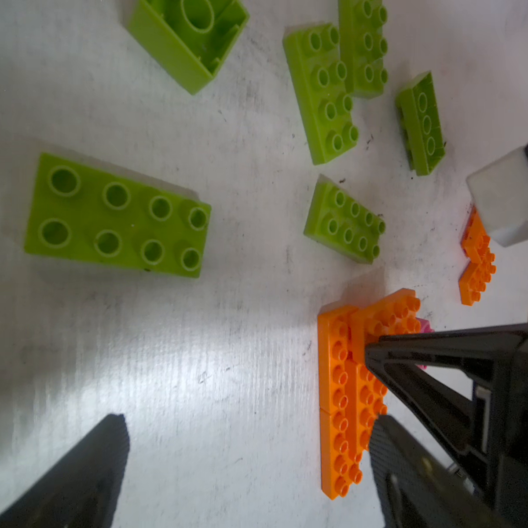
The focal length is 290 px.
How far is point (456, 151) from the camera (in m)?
0.28
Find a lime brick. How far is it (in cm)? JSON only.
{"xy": [103, 218], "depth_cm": 10.4}
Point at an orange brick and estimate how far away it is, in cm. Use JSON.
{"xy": [335, 320], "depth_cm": 18.8}
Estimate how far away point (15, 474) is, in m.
0.11
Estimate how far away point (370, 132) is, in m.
0.20
